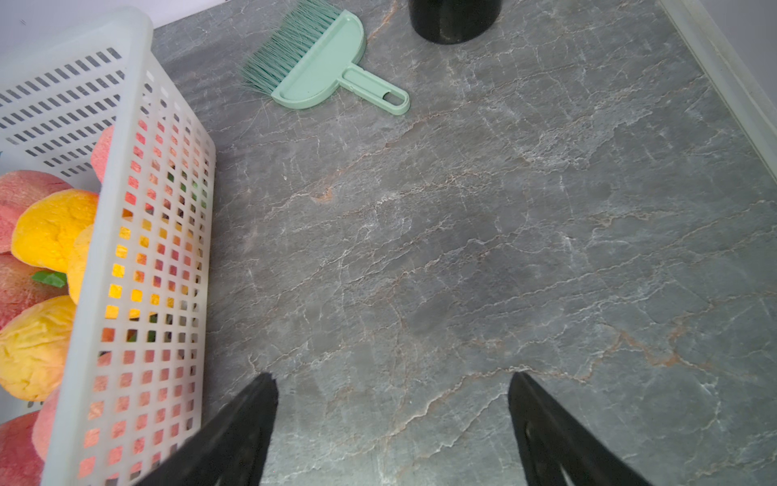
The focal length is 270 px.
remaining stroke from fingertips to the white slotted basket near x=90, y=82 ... 7.8 inches
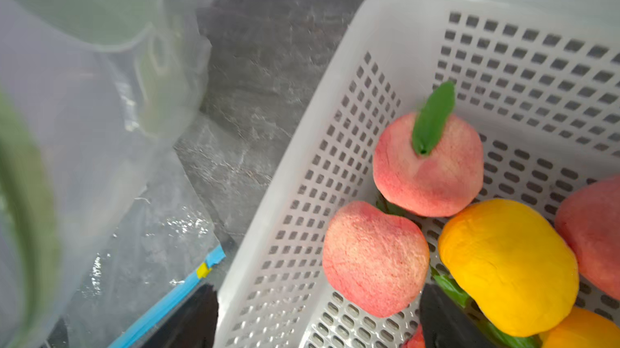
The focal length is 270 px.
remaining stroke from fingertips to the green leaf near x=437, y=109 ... 4.3 inches
